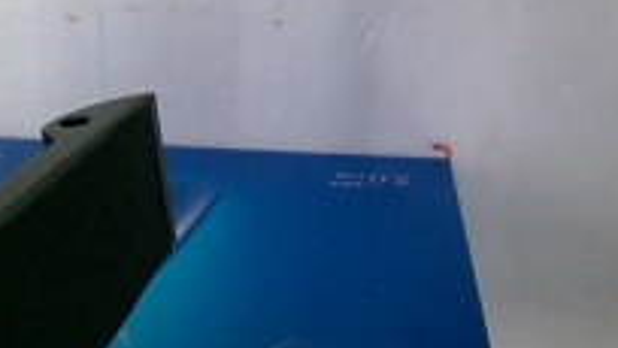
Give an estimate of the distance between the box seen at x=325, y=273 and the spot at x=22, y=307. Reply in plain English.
The box seen at x=325, y=273 and the spot at x=22, y=307 are 0.138 m apart.

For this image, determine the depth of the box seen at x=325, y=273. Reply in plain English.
The range from the camera to the box seen at x=325, y=273 is 0.205 m.

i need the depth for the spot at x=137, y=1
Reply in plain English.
Looking through the camera, the spot at x=137, y=1 is about 0.292 m away.

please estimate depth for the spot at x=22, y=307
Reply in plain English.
The distance from the camera to the spot at x=22, y=307 is 0.073 m.

